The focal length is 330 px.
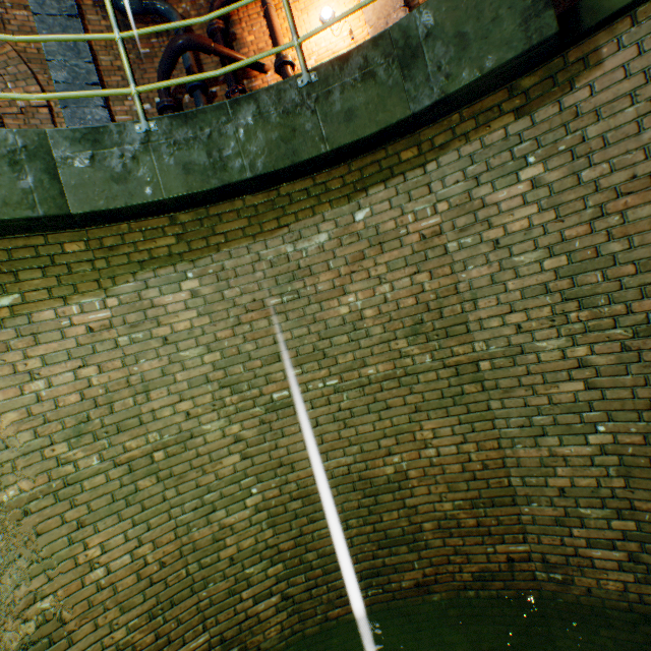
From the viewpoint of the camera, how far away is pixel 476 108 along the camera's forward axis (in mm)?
2645

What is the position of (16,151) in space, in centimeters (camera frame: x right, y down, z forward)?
(-236, -133, 249)

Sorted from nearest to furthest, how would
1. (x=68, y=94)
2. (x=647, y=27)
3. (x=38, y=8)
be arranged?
1. (x=647, y=27)
2. (x=68, y=94)
3. (x=38, y=8)

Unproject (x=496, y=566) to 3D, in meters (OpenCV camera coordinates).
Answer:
(1.63, 2.29, 3.10)

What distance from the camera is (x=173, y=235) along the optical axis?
311cm

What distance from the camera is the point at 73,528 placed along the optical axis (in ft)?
8.78

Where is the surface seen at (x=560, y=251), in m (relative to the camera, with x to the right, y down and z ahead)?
(1.84, -0.58, 2.54)

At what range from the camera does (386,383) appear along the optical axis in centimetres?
319

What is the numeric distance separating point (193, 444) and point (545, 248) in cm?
349

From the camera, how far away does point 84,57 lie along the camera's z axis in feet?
18.3

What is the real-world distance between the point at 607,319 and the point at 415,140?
2119 millimetres

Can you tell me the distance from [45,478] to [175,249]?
2.18 meters

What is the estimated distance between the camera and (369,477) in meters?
3.26

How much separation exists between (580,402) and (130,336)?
390 centimetres

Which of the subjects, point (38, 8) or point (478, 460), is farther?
point (38, 8)

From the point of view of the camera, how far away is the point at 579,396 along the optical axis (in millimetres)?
2637

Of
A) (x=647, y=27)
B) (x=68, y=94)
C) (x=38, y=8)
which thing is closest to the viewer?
(x=647, y=27)

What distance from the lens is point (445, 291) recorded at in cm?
296

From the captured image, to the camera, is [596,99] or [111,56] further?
[111,56]

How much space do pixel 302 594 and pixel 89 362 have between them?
9.95 feet

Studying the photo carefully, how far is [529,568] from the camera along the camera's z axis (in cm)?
302

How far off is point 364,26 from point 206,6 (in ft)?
10.00
